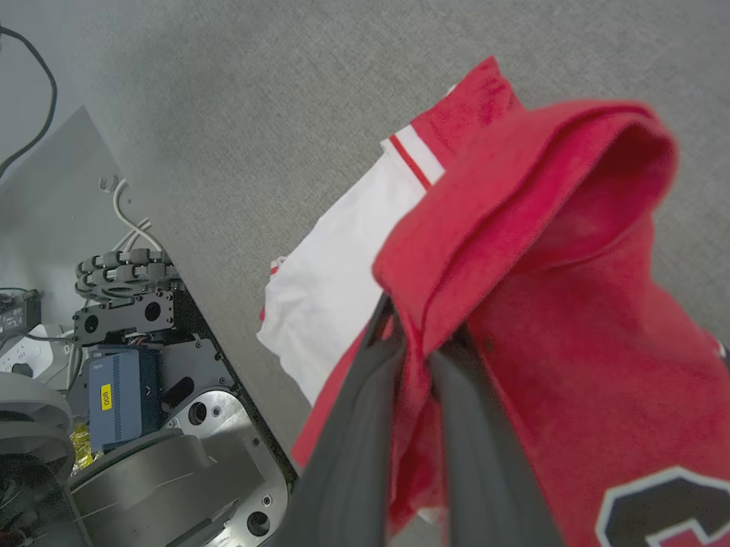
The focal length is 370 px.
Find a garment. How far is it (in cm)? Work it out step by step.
Position in the image: (322, 295)
Opposite edges: (277, 354), (481, 62)
Size in the image = sqrt((481 - 277)^2 + (354 - 62)^2) = 356 px
Actual size: about 17.5 cm
Distance from the camera = focal length * actual size / size in the image = 370 * 17.5 / 356 = 18.2 cm
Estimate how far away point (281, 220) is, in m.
0.22
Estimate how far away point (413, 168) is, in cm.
17.7
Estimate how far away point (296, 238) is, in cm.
21.3
